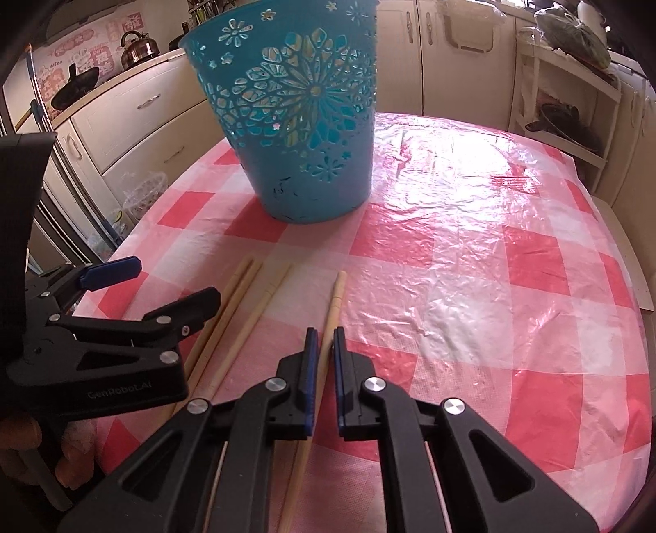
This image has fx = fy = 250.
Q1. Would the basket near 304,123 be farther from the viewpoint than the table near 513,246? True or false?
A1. false

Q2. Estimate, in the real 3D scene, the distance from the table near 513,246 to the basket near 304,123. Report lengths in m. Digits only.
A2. 0.160

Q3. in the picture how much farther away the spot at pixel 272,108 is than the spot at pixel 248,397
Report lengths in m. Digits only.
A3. 0.041

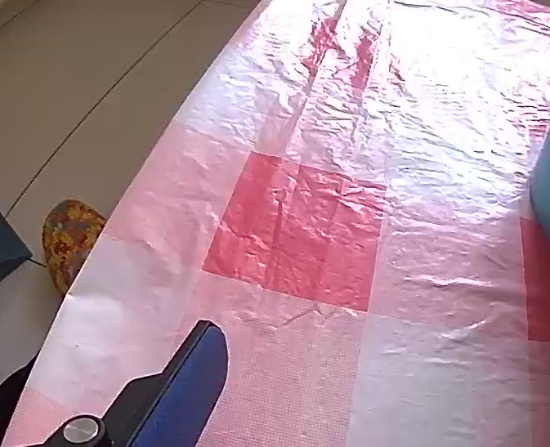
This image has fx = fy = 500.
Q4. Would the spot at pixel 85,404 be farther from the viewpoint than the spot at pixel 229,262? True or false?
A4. false

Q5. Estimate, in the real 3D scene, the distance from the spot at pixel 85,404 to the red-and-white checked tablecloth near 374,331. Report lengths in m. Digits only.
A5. 0.089

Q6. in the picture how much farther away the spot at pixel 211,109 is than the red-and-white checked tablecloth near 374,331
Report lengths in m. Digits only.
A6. 0.054

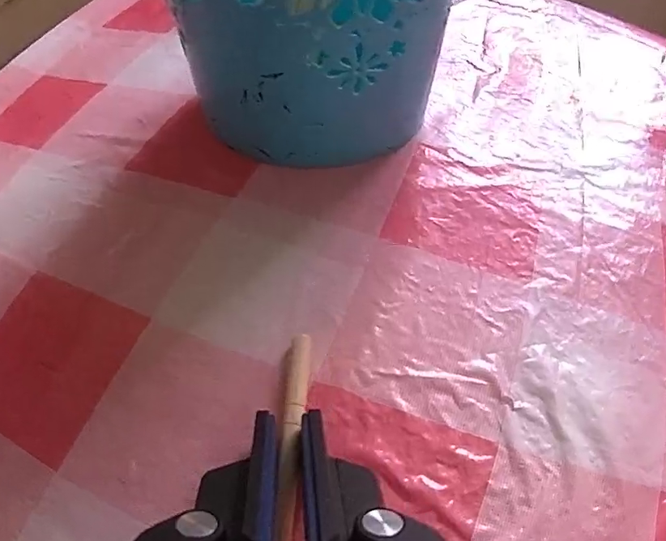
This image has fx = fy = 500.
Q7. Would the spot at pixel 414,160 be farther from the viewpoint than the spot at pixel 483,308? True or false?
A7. true

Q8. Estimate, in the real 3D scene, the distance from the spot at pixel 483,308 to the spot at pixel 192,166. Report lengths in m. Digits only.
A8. 0.122

